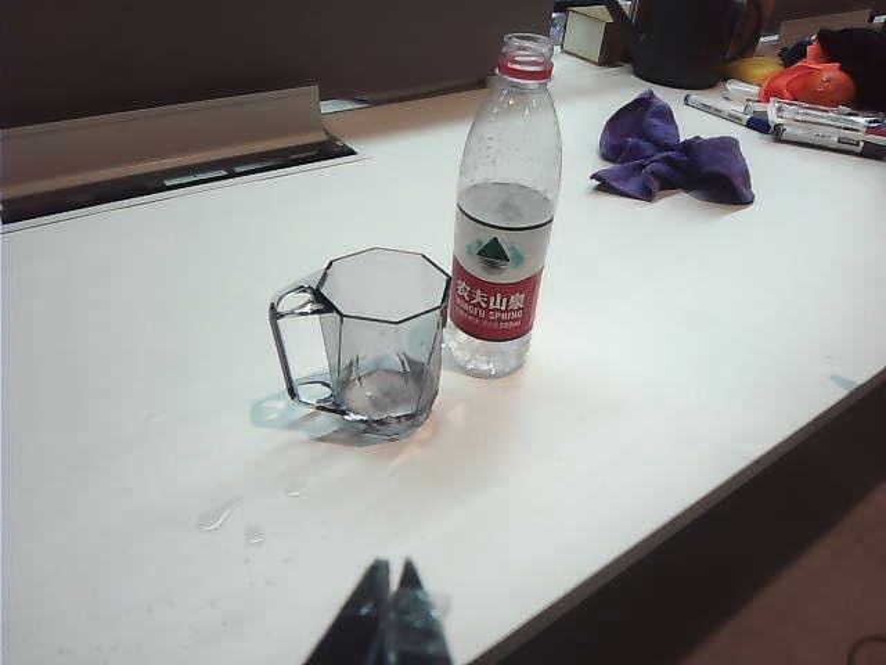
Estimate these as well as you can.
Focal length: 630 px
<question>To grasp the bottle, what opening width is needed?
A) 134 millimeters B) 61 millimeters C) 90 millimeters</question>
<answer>B) 61 millimeters</answer>
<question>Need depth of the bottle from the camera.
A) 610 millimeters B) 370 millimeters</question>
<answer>B) 370 millimeters</answer>
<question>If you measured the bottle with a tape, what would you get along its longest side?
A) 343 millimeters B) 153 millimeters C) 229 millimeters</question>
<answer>C) 229 millimeters</answer>
